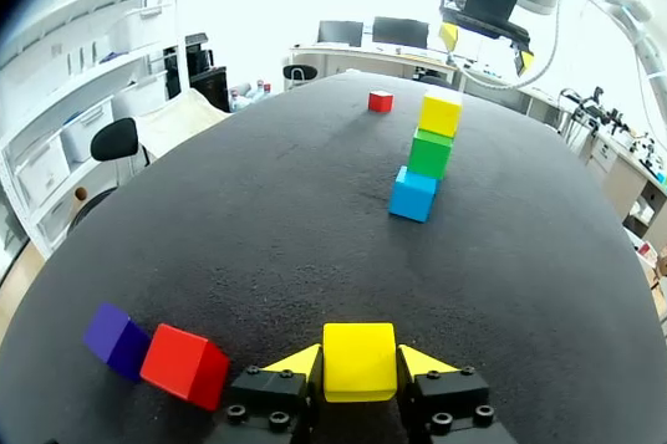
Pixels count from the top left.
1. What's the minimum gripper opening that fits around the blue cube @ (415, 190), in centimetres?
3.1 cm
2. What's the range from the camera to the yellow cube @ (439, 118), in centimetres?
18.3 cm
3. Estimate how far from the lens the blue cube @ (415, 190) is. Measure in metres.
0.189 m
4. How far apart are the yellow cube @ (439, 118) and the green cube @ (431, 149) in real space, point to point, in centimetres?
3.0 cm
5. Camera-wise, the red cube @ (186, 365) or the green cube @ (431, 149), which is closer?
the red cube
